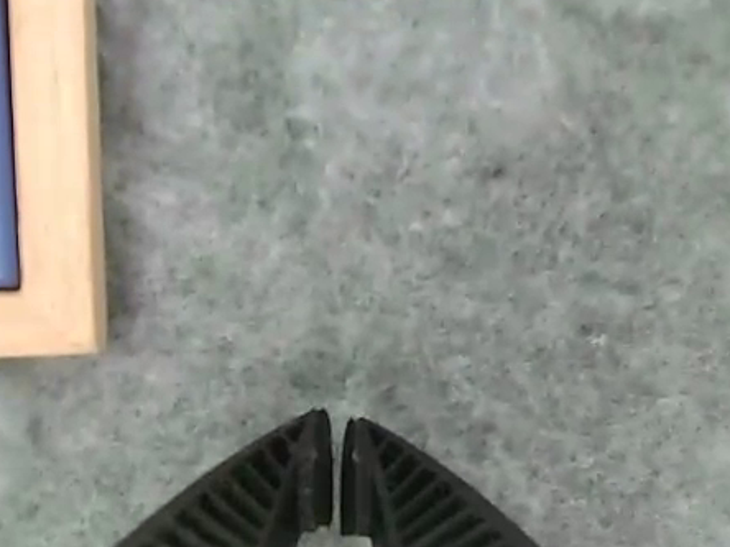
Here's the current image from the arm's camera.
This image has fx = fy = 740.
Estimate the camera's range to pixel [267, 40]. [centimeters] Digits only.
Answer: 12.2
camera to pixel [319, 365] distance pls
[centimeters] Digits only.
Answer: 12.6
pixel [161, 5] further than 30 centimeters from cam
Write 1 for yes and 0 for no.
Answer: 0
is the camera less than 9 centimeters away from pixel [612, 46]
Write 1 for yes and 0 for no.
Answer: 0
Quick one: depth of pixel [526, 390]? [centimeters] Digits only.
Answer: 13.2
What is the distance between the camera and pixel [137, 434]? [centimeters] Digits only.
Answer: 12.1
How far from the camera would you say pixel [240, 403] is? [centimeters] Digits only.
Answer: 12.4
